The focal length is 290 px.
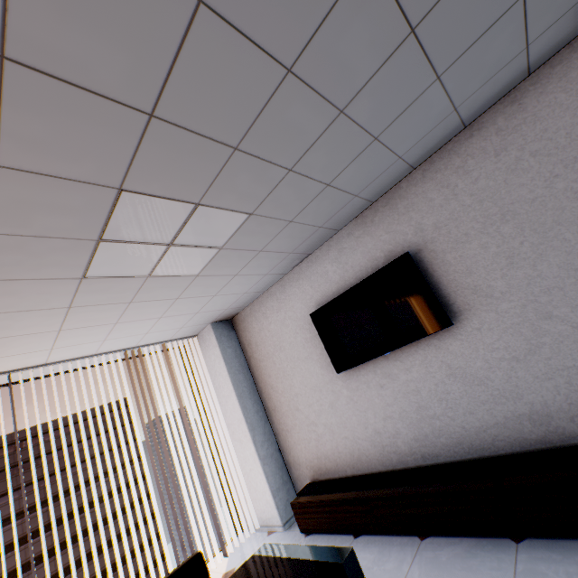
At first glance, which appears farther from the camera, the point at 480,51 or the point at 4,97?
the point at 480,51

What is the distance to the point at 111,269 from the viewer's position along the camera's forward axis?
230 centimetres

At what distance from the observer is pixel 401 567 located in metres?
2.32

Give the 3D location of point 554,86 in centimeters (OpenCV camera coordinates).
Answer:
(201, -154, 219)

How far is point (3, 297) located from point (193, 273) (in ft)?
4.58

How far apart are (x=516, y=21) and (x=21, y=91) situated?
262cm

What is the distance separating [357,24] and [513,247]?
6.76 ft

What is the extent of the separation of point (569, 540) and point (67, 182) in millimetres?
3756

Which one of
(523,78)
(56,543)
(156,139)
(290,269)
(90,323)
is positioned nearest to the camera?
(156,139)

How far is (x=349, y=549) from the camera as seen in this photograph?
5.04ft

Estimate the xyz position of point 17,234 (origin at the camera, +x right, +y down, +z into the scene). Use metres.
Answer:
(-1.55, -0.31, 1.65)

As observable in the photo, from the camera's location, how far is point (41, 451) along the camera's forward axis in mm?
43281

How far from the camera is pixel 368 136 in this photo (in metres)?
2.14

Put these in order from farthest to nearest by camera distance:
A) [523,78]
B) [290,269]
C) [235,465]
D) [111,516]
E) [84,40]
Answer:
[111,516]
[235,465]
[290,269]
[523,78]
[84,40]

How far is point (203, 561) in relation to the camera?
1992 millimetres

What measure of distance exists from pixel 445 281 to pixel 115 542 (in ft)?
205

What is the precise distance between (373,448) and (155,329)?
310cm

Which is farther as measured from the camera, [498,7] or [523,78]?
[523,78]

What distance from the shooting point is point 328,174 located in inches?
92.8

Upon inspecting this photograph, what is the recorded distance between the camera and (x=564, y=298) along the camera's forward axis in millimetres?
2211

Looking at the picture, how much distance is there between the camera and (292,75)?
1470 mm

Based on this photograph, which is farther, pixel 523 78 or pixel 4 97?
pixel 523 78

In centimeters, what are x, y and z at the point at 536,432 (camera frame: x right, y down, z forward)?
(202, 117, 236)
